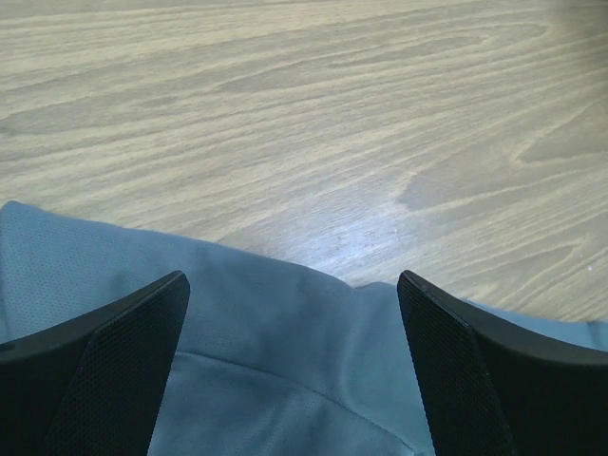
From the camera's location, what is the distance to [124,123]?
196 mm

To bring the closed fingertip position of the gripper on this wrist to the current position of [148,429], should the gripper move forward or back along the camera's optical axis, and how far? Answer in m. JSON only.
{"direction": "back", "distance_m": 0.036}

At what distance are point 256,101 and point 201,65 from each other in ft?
0.120

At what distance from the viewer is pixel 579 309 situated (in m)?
0.255

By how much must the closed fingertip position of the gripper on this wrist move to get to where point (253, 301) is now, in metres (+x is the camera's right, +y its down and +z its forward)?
(-0.021, 0.017, 0.045)

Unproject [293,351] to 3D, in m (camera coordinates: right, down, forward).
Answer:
(-0.007, 0.062, 0.194)

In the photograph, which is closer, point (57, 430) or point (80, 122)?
point (57, 430)

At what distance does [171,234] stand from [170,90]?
82 mm

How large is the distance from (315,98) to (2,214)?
0.570 feet

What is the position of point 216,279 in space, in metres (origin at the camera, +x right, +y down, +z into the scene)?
(-0.047, 0.024, 0.192)

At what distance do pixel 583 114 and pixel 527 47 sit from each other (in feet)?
0.230

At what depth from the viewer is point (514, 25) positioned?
29.2 cm

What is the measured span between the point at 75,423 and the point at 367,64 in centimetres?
24.3

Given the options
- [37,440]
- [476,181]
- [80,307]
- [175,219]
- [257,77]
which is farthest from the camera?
[476,181]

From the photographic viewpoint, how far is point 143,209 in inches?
7.49

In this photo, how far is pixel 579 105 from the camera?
294 mm

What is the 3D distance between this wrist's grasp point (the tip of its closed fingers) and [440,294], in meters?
0.059

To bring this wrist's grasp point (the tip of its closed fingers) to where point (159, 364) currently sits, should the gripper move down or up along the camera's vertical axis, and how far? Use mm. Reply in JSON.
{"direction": "down", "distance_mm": 24}

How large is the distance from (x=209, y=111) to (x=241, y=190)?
0.161ft

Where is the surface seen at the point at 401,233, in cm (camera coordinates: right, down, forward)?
(5.8, 0.0, 22.8)

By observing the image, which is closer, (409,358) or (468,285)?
(409,358)

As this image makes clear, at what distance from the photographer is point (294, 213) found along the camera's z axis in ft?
0.696

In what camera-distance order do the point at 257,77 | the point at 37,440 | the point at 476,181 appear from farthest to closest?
the point at 476,181 → the point at 257,77 → the point at 37,440

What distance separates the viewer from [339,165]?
0.740 ft

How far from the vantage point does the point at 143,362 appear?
0.110 meters

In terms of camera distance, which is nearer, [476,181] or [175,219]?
[175,219]

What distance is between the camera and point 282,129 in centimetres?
22.0
